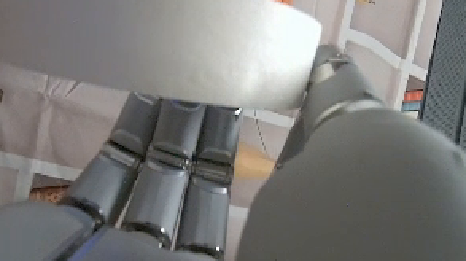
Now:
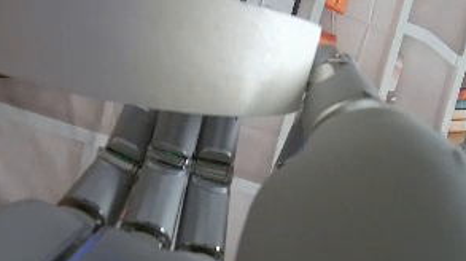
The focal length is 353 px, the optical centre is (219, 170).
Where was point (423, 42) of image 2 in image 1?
[366, 47]
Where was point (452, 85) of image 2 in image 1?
[397, 87]
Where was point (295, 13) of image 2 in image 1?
hidden
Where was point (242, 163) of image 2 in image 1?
hidden
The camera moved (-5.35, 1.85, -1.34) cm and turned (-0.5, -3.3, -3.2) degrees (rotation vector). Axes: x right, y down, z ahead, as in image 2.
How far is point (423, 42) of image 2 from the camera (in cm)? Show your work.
In image 1: (366, 47)
Lens distortion: small, but non-square pixels can throw off triangulation
Depth ≈ 64.5 cm
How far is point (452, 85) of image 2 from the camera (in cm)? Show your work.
In image 1: (397, 87)
Lens distortion: small, but non-square pixels can throw off triangulation
Depth ≈ 66.4 cm
